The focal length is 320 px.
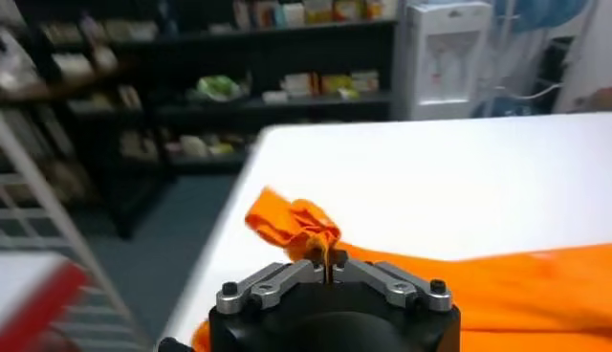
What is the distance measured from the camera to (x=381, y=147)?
535mm

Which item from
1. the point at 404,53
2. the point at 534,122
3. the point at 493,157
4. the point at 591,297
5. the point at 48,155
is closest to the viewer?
the point at 591,297

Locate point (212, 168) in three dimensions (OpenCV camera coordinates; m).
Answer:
(-0.635, -0.067, 2.074)

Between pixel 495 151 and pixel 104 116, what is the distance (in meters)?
2.075

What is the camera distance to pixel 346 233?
37.2 cm

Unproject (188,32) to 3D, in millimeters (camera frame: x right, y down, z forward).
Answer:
(-687, -839, 1785)

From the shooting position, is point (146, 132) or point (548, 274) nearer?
point (548, 274)

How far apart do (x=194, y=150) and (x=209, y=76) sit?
1.526 feet

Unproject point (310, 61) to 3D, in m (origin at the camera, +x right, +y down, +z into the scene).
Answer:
(0.008, -0.681, 1.825)

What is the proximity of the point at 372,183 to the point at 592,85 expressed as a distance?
214.2 centimetres

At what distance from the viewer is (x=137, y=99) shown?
6.047 ft

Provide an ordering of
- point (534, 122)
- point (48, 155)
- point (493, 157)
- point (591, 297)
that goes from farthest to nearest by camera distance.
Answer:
point (48, 155)
point (534, 122)
point (493, 157)
point (591, 297)

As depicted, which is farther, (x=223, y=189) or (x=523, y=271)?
(x=223, y=189)

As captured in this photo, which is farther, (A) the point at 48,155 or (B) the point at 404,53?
(A) the point at 48,155

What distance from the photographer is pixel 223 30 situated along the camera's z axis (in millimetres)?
1637

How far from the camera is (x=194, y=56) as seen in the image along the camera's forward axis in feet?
6.094

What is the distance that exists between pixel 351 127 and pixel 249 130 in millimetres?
1516

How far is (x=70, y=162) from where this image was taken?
1773 millimetres

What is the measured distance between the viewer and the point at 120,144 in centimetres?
209.9

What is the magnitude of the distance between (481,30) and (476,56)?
0.382ft

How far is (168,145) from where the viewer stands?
2.001m

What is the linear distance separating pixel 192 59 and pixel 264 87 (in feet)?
1.486

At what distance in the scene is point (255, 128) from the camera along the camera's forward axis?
2026 mm
